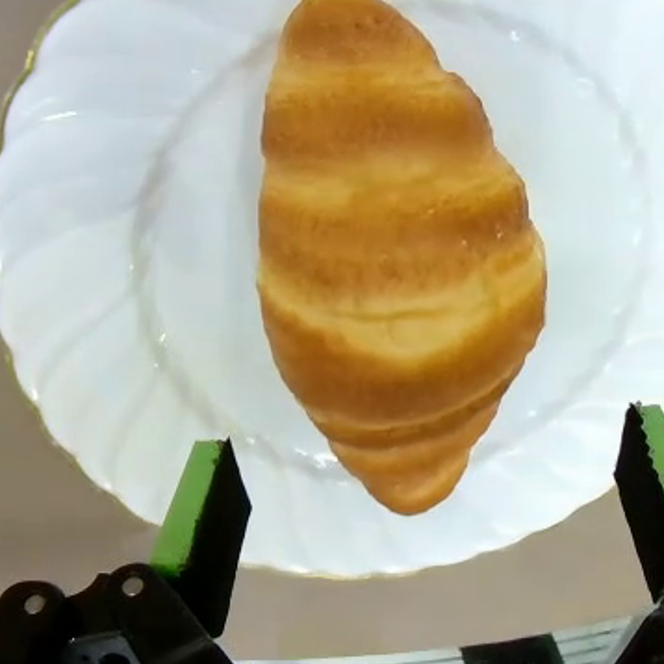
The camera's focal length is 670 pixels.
The way the round white plate located at 93,153 must go, vertically in the frame, to land at the bread located at 399,253 is down.
Moving the round white plate located at 93,153 over to the bread located at 399,253 requires a horizontal shift in the frame to the right.
